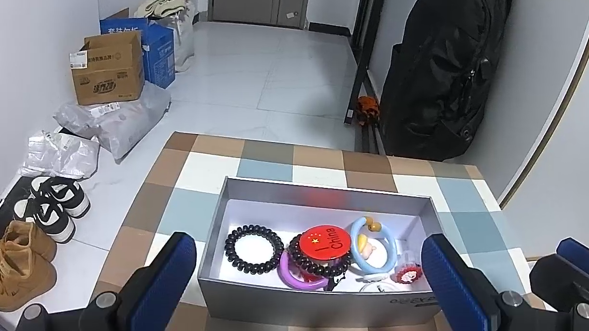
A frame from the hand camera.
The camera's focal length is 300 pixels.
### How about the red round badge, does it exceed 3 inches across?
no

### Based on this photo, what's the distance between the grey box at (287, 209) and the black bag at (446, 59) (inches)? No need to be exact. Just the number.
16

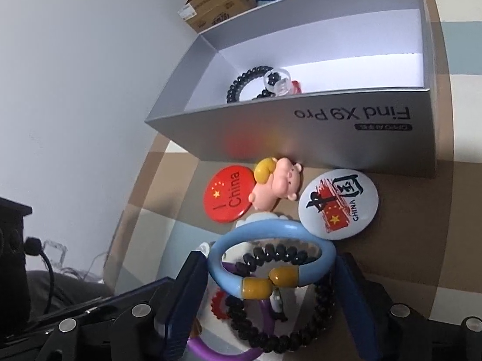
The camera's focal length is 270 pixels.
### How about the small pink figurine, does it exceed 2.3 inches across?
no

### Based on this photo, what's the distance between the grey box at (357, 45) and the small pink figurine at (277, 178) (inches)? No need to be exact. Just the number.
4

